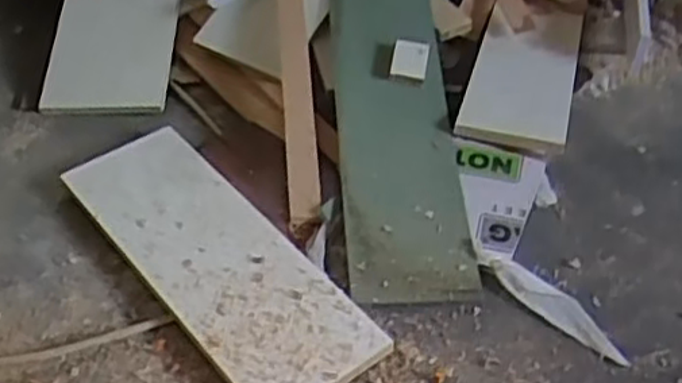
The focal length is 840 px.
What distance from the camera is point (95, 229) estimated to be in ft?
3.579

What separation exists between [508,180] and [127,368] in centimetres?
52.2

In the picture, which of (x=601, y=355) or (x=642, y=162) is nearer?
(x=601, y=355)

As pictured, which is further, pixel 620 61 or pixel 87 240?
pixel 620 61

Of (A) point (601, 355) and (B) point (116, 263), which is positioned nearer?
(A) point (601, 355)

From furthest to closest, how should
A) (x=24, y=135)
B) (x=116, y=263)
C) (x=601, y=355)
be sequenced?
(x=24, y=135), (x=116, y=263), (x=601, y=355)

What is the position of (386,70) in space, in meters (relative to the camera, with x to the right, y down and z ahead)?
(0.064, -0.169, 1.178)

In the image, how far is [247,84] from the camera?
4.148ft

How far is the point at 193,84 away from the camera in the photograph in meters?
1.303

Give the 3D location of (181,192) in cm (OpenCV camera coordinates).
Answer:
(-20.5, 0.1, 109.6)

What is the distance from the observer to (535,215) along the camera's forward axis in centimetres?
104.7

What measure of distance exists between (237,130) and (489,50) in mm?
376

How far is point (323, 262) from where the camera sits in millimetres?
1018

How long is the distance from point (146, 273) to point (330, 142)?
31.6 cm

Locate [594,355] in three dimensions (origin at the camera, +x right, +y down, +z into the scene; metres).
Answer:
(0.284, 0.184, 0.930)

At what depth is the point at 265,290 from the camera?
977 mm

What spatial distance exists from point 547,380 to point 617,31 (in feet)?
1.959

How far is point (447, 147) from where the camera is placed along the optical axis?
43.23 inches

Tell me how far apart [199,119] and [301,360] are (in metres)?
0.480

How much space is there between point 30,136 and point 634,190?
2.781ft

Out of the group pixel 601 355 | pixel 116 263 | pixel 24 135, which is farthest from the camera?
pixel 24 135

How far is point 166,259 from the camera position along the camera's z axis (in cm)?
102.0

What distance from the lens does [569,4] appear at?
135.5 centimetres
